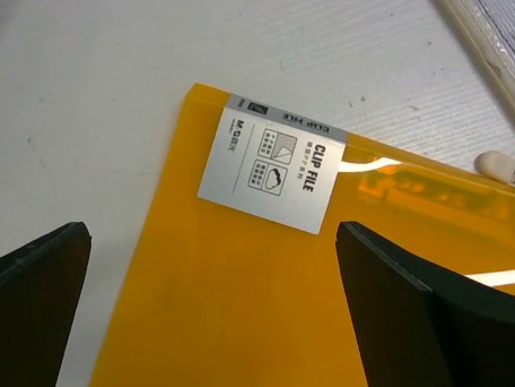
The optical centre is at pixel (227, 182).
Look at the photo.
Determine the 3D coordinates of the glossy orange clip file in the camera frame, defined as x right, y down, z forward, and express them in centimetres. Answer: [0.2, 9.3, 24.7]
Tell me the x, y and z of the white label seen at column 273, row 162 as seen from the camera, in centimetres, with x right, y down, z forward. Answer: [2.5, -1.1, 24.1]
